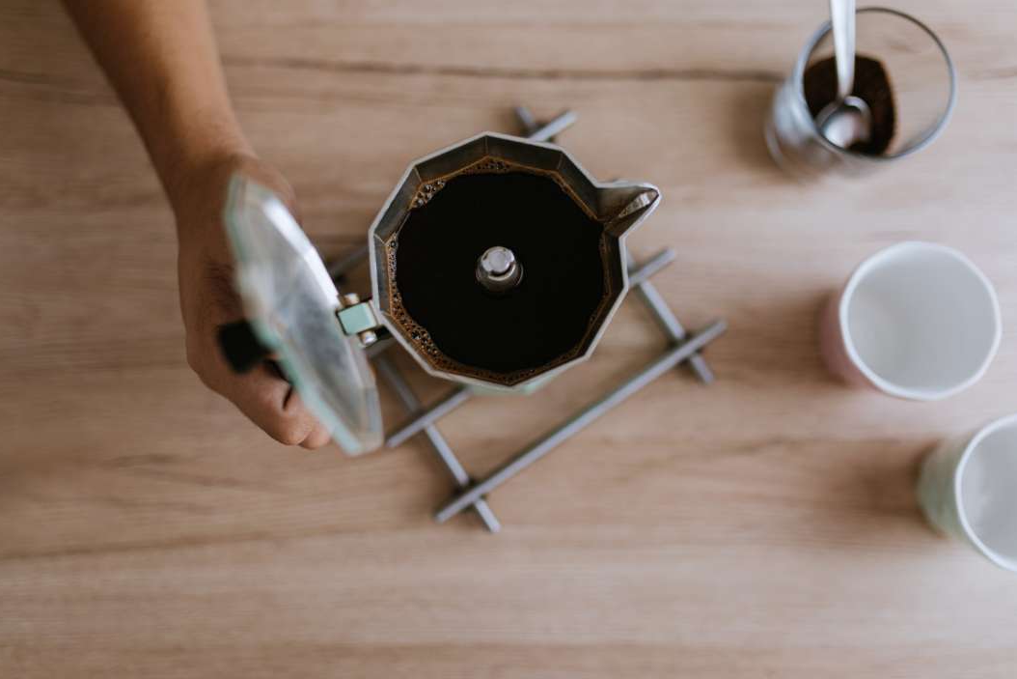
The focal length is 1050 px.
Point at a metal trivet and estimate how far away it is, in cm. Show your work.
Position in the image: (574, 423)
Opposite edges: (391, 447), (672, 260)
Size in the image = sqrt((672 - 391)^2 + (447 - 260)^2) = 338 px
True size: about 16.5 cm
Distance = focal length * true size / size in the image = 1050 * 16.5 / 338 = 51.3 cm
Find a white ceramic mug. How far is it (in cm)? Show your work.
Position in the image: (912, 323)
Opposite edges: (819, 338), (997, 308)
Size in the image = sqrt((997 - 819)^2 + (338 - 308)^2) = 181 px
True size: about 8.8 cm
Distance = focal length * true size / size in the image = 1050 * 8.8 / 181 = 51.0 cm
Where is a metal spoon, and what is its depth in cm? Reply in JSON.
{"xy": [842, 30], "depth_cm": 49.5}
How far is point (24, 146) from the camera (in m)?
0.53
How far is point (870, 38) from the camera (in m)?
0.52
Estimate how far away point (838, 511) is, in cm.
51.6
